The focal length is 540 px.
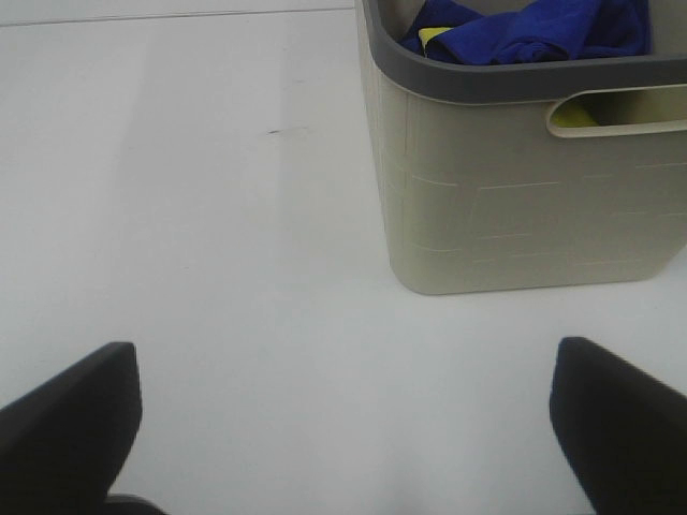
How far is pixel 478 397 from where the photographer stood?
1.205ft

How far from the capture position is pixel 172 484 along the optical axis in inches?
13.29

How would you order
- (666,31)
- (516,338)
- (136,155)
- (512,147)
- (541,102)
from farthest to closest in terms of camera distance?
(136,155)
(666,31)
(516,338)
(512,147)
(541,102)

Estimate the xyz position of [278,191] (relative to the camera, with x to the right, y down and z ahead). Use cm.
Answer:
(-6.0, -4.4, 49.4)

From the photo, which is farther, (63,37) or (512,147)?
(63,37)

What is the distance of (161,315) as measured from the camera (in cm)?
41.4

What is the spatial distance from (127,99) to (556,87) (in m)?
0.48

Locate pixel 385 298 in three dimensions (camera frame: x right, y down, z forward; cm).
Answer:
(3.3, 4.7, 41.8)

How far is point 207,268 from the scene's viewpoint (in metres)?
0.44

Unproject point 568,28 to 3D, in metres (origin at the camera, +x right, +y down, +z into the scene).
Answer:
(0.166, -0.155, 0.400)

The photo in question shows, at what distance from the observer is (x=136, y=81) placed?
1.983 feet

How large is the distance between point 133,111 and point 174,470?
380 mm

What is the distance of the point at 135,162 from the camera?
20.53 inches

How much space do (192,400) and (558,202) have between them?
272 millimetres

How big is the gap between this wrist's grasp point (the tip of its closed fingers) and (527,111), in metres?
0.19

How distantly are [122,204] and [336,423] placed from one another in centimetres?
28.0

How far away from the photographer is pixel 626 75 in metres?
0.24

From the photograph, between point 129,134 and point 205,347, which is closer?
point 205,347

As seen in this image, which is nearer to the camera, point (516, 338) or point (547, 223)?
point (547, 223)

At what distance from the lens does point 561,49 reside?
386mm

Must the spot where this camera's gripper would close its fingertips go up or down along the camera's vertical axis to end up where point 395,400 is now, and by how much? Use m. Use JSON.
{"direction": "down", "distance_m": 0.079}

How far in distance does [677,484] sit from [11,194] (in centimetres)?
55.4

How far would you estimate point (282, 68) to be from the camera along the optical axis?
61.4cm

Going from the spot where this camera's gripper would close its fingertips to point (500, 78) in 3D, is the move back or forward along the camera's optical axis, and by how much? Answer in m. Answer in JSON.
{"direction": "forward", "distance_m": 0.124}

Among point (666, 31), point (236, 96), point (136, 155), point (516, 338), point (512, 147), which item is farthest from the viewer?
point (236, 96)

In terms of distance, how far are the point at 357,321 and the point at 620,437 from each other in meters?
0.32

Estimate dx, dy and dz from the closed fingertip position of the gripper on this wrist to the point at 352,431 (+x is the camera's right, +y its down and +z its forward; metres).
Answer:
(0.006, 0.096, 0.234)
